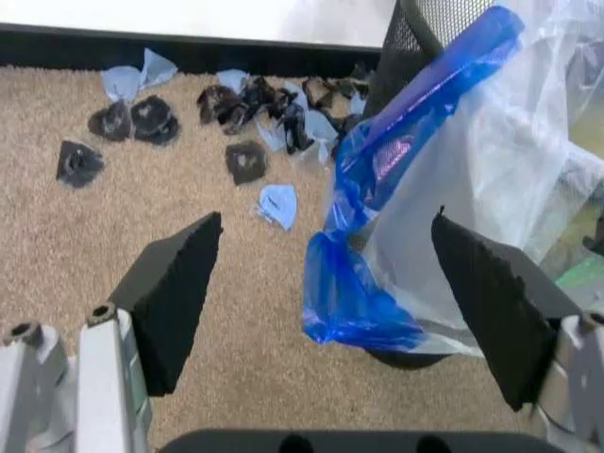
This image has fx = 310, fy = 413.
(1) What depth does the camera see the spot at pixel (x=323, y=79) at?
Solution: 0.56 metres
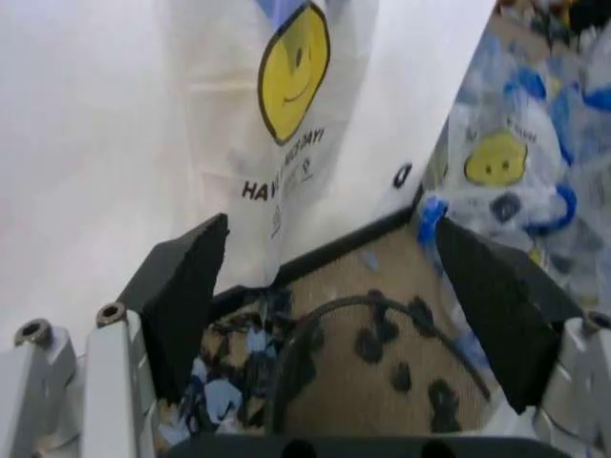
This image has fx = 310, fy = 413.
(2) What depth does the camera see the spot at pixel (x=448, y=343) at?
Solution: 0.68 metres
